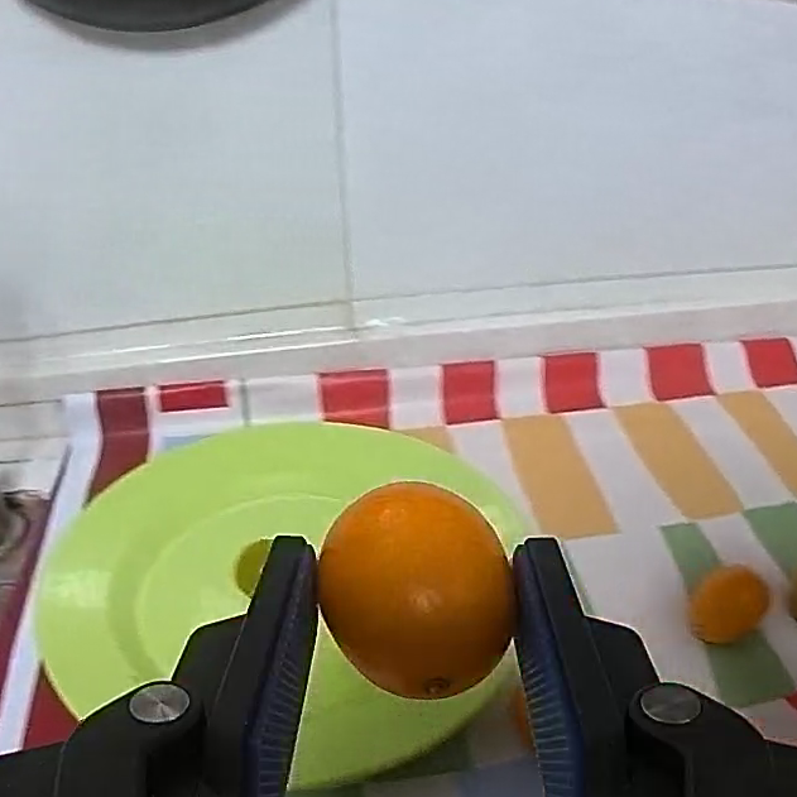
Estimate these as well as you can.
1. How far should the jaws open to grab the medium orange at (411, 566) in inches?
1.2 inches, roughly.
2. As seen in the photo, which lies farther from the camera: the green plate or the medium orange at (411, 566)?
The green plate, it's more distant.
